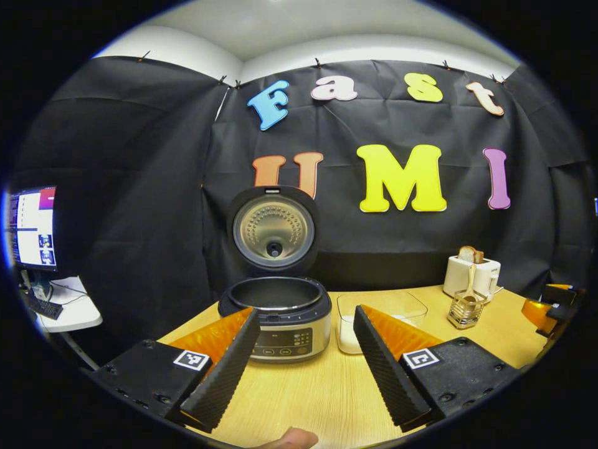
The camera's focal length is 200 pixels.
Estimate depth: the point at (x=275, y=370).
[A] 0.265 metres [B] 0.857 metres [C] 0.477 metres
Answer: [A] 0.265 metres
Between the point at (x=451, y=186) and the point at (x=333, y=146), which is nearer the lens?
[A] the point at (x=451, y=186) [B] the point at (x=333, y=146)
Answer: [A] the point at (x=451, y=186)
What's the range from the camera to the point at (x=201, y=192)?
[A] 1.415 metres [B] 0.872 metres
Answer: [B] 0.872 metres
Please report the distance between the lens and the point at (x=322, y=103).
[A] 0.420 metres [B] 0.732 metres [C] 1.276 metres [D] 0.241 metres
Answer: [B] 0.732 metres
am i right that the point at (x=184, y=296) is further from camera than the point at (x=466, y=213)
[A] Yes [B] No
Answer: [A] Yes
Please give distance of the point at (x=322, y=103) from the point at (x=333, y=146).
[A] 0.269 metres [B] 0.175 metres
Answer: [A] 0.269 metres
